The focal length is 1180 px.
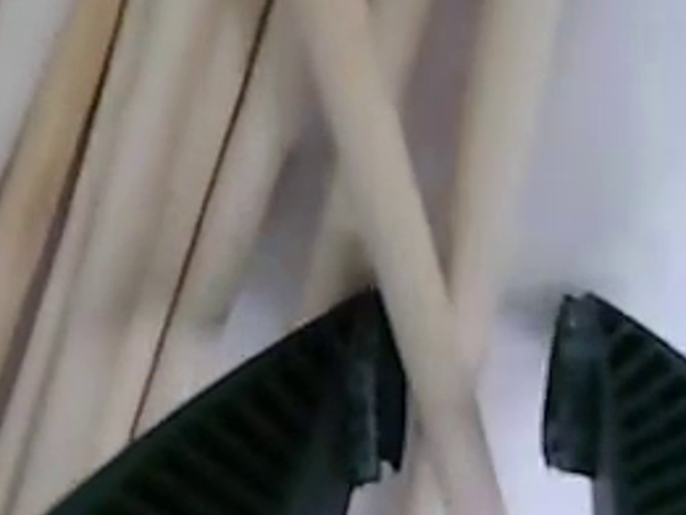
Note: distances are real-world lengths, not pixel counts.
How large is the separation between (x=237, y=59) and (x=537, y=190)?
0.031m

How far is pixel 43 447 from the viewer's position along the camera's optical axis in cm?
13.4

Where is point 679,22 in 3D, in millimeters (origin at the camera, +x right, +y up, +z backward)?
(31, 22, -105)

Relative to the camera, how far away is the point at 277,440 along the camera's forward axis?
0.353ft

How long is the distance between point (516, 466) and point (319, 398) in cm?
3.2

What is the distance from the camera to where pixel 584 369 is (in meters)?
0.111

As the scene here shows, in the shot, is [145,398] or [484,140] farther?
[145,398]

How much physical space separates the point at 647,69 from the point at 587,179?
0.013m

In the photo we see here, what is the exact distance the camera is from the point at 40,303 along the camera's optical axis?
0.429 feet

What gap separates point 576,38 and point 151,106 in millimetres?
40

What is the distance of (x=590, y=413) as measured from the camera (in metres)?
0.111

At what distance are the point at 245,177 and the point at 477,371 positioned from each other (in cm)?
3.1

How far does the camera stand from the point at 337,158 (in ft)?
0.382

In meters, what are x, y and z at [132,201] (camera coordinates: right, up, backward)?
(-0.020, 0.006, -0.118)

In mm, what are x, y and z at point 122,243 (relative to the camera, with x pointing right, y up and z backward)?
(-22, 2, -121)

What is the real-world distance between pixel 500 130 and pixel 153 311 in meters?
0.041

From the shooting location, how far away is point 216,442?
0.107 meters

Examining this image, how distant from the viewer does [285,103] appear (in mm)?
114

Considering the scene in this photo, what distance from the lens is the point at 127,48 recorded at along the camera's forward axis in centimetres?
11.3
